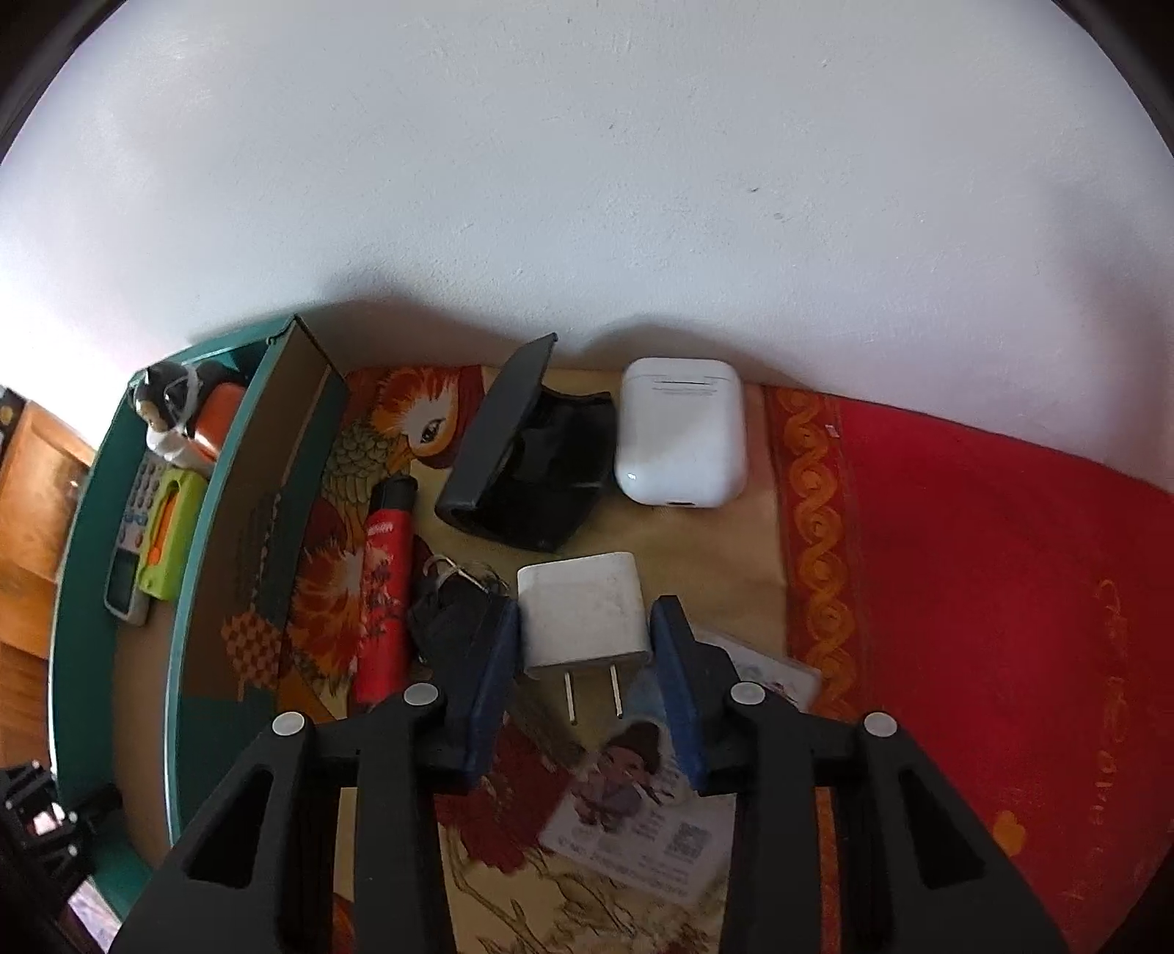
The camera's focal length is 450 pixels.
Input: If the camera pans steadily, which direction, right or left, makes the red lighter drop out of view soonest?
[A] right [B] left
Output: A
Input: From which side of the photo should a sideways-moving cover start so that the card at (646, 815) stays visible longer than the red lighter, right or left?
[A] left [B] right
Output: A
